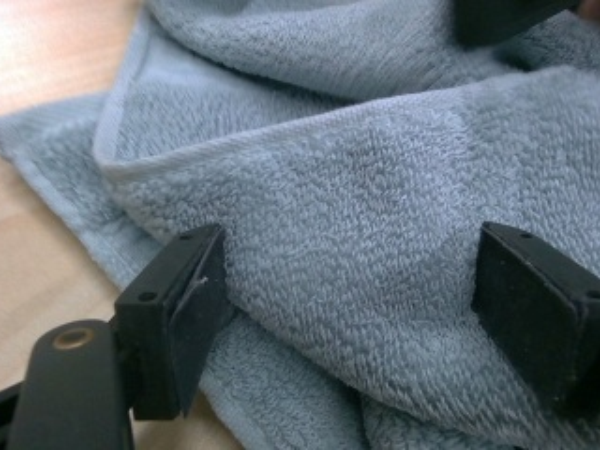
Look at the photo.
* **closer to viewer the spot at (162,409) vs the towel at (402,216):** spot at (162,409)
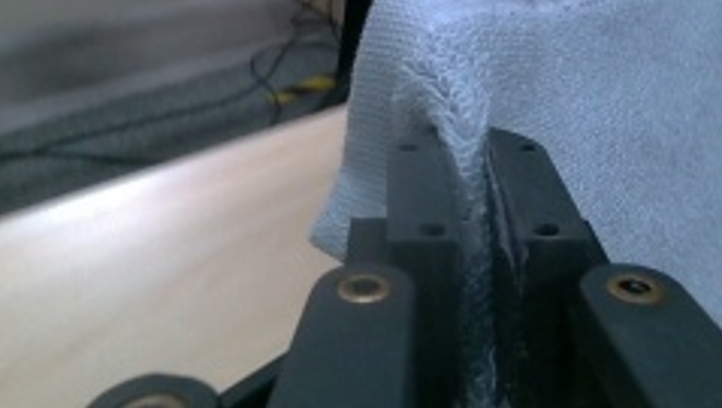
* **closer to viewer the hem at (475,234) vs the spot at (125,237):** hem at (475,234)
